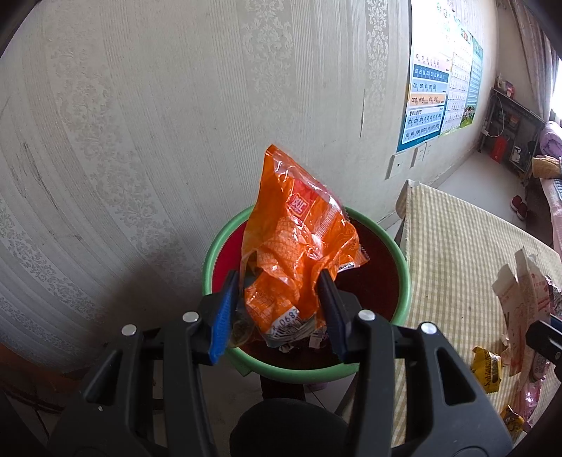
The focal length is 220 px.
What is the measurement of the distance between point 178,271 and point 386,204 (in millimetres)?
720

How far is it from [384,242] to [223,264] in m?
0.213

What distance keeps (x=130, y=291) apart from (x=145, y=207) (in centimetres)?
21.5

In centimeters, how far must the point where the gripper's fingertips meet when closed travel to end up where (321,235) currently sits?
3.9

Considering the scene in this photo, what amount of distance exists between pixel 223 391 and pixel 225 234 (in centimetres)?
59.2

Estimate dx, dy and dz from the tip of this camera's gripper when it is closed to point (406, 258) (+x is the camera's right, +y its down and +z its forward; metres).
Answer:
(0.176, 0.017, 0.128)

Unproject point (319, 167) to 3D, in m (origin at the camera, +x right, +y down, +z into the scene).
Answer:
(0.084, -0.113, 0.440)

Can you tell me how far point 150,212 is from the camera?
0.983 ft

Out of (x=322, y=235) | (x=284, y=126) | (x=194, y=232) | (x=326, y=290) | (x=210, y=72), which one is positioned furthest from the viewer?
(x=194, y=232)

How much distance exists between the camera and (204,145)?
0.287m

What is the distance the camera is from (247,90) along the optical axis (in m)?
0.266

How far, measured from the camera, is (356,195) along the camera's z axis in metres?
0.591

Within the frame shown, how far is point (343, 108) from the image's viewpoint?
1.228 feet

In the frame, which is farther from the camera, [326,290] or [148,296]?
[148,296]

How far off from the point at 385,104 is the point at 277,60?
31.5 centimetres

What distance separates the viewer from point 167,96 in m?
0.215

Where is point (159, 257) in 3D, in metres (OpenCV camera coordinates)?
(-0.224, 0.069, 0.359)

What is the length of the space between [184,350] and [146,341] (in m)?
0.021

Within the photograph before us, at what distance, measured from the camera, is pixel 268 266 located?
0.104 metres

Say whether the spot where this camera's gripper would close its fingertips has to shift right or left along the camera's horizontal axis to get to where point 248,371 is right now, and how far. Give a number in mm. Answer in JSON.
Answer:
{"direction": "left", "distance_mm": 31}

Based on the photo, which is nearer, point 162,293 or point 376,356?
point 376,356

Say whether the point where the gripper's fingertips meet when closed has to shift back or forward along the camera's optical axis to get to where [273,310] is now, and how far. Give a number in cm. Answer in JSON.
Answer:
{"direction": "back", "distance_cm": 3.8}

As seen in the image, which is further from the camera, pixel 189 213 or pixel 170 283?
pixel 170 283

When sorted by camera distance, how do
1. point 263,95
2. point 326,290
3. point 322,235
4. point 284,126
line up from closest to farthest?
point 326,290
point 322,235
point 263,95
point 284,126

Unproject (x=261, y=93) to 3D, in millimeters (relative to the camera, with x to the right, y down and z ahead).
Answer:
(-27, -188, 280)

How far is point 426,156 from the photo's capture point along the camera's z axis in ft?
2.370

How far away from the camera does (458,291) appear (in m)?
0.210
